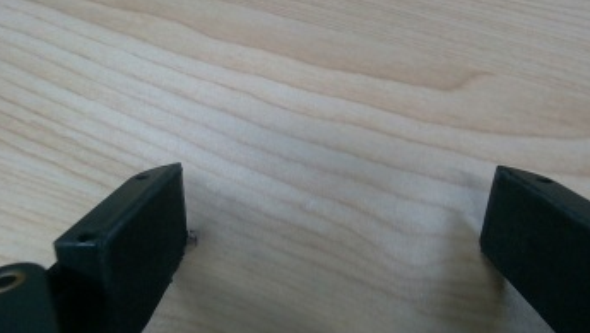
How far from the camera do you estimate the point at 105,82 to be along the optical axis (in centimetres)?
12.9

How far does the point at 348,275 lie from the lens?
0.321 ft

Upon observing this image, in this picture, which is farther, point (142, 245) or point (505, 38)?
point (505, 38)

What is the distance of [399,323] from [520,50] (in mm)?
108

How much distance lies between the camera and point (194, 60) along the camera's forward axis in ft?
0.438

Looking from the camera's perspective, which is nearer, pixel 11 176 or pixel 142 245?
pixel 142 245

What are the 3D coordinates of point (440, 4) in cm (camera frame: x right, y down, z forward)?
(5.7, -6.4, 14.6)

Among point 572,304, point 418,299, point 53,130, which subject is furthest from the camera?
point 53,130

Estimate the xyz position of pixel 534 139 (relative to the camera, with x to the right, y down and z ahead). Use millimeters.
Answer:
(76, -9, 117)

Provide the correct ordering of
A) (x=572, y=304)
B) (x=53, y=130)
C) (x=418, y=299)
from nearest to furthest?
(x=572, y=304), (x=418, y=299), (x=53, y=130)

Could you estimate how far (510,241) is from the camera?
8.1cm

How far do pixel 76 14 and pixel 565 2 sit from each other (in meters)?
0.193

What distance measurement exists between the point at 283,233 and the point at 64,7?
128 millimetres

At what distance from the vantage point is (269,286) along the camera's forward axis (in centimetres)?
9.7

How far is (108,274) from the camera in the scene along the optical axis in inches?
2.37

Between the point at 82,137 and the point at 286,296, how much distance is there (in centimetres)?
8.2

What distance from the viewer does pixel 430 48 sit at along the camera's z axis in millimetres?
135

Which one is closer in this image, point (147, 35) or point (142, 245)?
point (142, 245)

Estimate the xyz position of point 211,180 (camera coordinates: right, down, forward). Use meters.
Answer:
(-0.025, 0.004, 0.111)

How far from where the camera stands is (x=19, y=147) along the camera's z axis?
4.63 inches

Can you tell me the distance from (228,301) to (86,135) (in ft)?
0.234

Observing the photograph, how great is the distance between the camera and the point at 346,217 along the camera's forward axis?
10.5cm
